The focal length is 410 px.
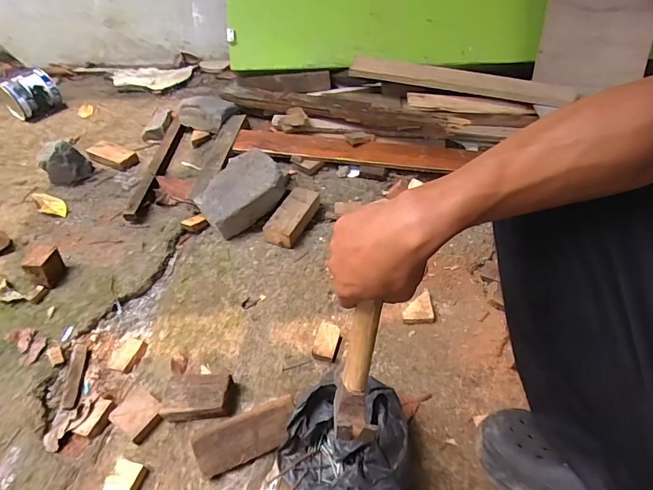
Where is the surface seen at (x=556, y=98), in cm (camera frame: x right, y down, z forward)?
(65.0, -41.3, 113.4)

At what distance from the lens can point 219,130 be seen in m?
1.164

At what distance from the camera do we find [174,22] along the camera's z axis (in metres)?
1.408

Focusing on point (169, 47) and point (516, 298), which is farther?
point (169, 47)

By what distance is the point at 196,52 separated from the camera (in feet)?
4.860

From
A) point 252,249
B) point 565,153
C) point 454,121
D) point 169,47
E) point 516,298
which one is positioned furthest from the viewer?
point 169,47

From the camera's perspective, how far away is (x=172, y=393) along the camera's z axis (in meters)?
0.631

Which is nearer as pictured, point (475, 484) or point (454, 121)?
point (475, 484)

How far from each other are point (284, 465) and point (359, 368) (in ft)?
0.860

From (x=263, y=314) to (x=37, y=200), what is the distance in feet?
2.215

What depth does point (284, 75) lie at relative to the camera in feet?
4.150

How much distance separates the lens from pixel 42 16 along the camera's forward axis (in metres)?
1.431

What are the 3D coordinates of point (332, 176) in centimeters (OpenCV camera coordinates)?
(1.7, -17.3, 103.8)

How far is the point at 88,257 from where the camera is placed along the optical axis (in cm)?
90.1

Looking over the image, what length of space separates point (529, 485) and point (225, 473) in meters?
0.397

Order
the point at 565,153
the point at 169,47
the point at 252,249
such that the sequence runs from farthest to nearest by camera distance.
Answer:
the point at 169,47, the point at 252,249, the point at 565,153

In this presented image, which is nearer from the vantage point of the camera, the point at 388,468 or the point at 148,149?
the point at 388,468

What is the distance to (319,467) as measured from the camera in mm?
576

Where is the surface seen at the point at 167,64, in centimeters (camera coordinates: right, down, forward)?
(-55.6, -63.5, 148.3)

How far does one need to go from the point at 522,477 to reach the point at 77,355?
747 mm

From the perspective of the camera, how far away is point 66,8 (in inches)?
55.45

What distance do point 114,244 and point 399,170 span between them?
67.8 centimetres

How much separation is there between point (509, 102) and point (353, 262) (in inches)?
39.37
